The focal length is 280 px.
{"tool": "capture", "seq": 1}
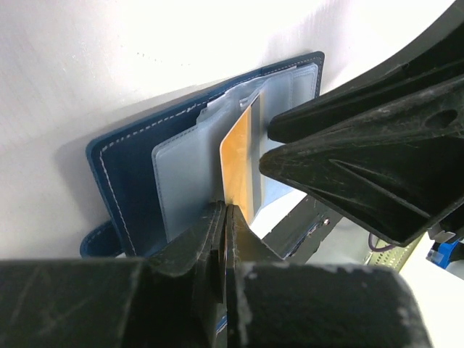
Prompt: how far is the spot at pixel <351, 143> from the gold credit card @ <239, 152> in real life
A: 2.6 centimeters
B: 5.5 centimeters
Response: B

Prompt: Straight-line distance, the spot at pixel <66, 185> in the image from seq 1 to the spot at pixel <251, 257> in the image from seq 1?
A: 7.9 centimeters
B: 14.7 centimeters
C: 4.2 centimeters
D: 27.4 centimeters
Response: A

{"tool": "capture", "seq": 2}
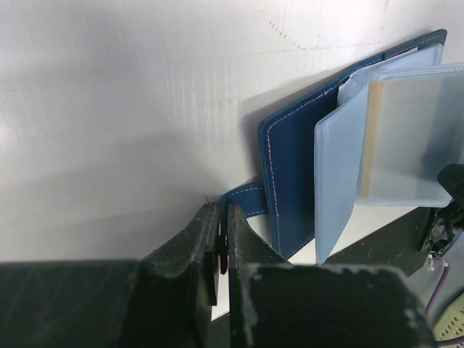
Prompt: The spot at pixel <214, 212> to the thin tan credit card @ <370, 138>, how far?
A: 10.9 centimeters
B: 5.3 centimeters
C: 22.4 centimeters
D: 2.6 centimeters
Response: A

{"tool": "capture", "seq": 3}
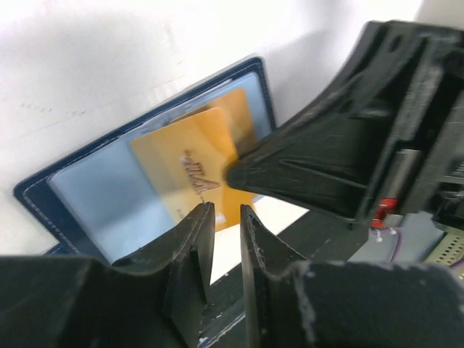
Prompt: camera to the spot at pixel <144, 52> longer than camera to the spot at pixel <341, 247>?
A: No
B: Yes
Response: A

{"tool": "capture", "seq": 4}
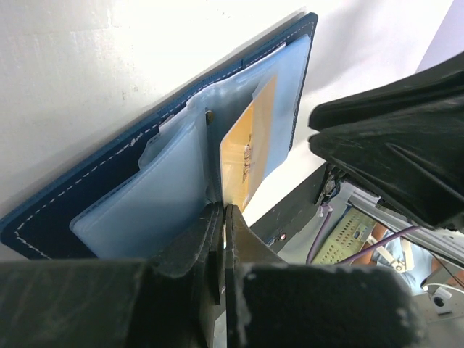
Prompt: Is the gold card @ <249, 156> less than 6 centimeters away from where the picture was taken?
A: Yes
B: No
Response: B

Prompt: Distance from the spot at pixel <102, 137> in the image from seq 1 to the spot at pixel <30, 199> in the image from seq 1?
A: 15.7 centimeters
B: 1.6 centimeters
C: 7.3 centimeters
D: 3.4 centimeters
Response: D

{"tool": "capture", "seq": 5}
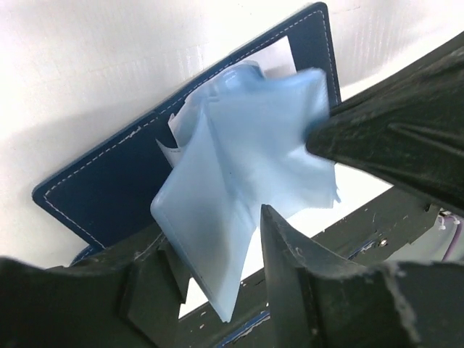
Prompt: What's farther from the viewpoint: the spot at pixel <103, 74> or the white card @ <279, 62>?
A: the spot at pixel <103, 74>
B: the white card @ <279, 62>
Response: B

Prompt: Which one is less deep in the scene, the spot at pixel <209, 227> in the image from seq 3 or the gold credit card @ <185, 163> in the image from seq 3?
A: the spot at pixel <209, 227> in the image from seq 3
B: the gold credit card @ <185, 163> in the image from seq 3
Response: A

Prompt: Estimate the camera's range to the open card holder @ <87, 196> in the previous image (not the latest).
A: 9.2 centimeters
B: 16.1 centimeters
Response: A

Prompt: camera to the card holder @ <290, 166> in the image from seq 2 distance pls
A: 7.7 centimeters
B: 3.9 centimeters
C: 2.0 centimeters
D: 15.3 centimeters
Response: D

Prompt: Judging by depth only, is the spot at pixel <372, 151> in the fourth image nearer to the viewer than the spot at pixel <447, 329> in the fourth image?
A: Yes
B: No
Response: A

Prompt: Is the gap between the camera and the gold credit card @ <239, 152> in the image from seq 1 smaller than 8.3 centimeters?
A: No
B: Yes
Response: A

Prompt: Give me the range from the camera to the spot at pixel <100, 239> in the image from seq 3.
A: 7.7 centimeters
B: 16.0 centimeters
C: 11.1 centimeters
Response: B

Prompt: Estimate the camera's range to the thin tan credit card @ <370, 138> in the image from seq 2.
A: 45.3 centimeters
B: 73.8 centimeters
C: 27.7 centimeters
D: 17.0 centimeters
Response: D

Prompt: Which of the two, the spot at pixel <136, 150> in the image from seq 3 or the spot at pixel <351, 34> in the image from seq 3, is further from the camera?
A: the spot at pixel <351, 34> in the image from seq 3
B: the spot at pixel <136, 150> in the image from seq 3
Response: A

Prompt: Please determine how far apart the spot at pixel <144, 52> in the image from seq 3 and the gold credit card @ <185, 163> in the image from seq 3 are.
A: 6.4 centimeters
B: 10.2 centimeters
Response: A

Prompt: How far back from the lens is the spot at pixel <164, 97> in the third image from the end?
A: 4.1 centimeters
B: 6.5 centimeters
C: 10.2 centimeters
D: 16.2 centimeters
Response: D

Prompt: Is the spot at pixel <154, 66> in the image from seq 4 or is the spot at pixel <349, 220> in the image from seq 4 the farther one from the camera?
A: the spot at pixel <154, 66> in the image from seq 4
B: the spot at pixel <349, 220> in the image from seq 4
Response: B

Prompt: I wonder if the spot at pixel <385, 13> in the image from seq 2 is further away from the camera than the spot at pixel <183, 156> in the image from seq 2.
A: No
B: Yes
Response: B

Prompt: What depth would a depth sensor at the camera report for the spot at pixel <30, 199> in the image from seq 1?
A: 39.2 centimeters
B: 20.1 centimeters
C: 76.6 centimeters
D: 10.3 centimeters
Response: D

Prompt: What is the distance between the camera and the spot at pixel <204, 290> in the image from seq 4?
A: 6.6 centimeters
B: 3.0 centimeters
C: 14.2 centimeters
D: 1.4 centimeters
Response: A

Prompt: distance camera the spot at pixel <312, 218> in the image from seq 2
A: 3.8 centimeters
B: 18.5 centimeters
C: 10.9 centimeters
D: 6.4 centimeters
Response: B

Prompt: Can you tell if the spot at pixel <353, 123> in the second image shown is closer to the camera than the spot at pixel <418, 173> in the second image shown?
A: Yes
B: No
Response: A

